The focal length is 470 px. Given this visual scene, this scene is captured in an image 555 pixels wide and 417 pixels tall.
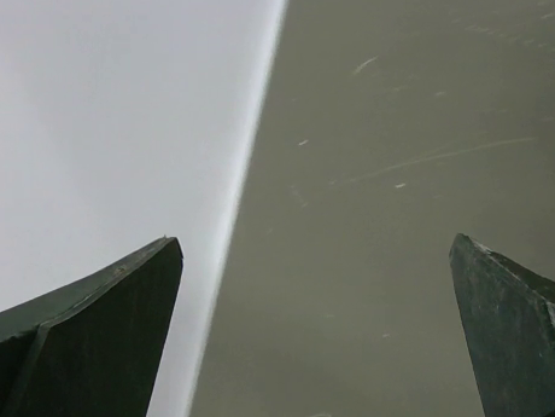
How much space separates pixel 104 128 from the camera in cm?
64.8

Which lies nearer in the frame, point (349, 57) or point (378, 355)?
point (378, 355)

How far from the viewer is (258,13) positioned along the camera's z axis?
762 millimetres

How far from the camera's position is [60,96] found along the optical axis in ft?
2.00

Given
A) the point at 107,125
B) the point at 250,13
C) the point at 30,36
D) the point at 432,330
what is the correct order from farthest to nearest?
the point at 250,13, the point at 107,125, the point at 30,36, the point at 432,330

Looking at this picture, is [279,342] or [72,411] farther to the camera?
[279,342]

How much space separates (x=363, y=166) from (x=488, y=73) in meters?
0.18

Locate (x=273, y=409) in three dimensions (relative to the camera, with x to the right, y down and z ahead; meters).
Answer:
(-0.005, 0.266, 0.639)

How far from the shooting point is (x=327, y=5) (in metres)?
0.69

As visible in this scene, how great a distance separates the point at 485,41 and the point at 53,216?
1.856 feet

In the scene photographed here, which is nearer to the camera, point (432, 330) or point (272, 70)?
point (432, 330)

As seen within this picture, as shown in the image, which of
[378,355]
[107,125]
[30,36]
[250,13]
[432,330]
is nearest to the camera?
[432,330]

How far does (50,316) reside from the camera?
8.9 centimetres

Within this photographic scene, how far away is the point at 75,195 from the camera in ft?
2.10

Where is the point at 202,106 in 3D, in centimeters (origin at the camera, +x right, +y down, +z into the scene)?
(-11.5, -15.6, 72.9)

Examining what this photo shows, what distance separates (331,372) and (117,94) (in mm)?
459

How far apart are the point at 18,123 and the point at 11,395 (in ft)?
1.96

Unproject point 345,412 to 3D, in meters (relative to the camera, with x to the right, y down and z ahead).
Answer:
(0.079, 0.235, 0.547)

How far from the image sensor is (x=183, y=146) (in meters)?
0.72

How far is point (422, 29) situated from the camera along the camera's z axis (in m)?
0.55

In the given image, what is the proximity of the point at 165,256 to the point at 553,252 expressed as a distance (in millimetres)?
386

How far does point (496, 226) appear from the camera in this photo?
0.45m

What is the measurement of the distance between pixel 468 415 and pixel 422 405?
0.162ft
